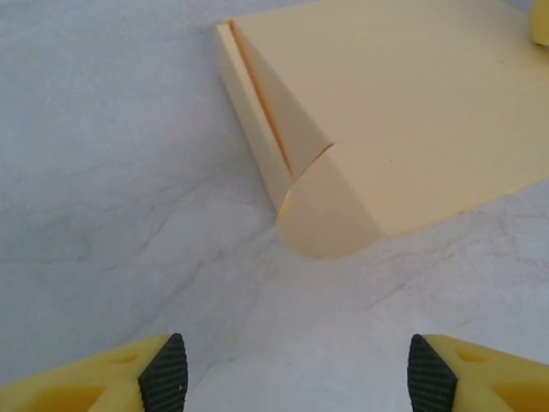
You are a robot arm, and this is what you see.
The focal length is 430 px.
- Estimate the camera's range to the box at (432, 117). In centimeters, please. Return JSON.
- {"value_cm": 15.4}
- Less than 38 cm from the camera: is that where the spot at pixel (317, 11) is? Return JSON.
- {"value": true}
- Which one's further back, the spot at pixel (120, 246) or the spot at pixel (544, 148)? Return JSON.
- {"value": "spot at pixel (120, 246)"}
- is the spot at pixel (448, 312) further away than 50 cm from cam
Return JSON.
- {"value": false}
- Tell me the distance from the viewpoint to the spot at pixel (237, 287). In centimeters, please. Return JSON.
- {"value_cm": 20.9}
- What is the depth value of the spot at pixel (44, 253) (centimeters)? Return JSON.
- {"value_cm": 20.2}
